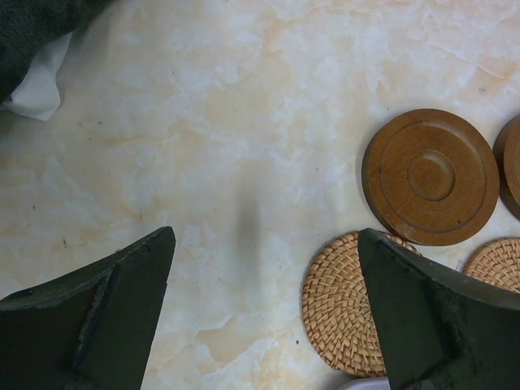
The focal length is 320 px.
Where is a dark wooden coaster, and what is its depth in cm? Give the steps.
Location: (431, 171)
Edges: (381, 128), (480, 228)
Size in pixels = √((480 − 381)² + (228 − 128)²) = 141 px
Real size ≈ 10.9 cm
Depth = focal length × real size / size in pixels = 320 × 10.9 / 141 = 24.7 cm
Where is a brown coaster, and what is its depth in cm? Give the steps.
Location: (338, 321)
Edges: (324, 248), (350, 374)
Size in pixels = √((350 − 324)² + (374 − 248)²) = 129 px
Real size ≈ 9.1 cm
Depth = focal length × real size / size in pixels = 320 × 9.1 / 129 = 22.6 cm
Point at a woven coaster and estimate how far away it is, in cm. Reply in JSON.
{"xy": [493, 264], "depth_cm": 24.9}
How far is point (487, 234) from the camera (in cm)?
25.4
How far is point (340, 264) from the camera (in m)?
0.236
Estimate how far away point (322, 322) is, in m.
0.229
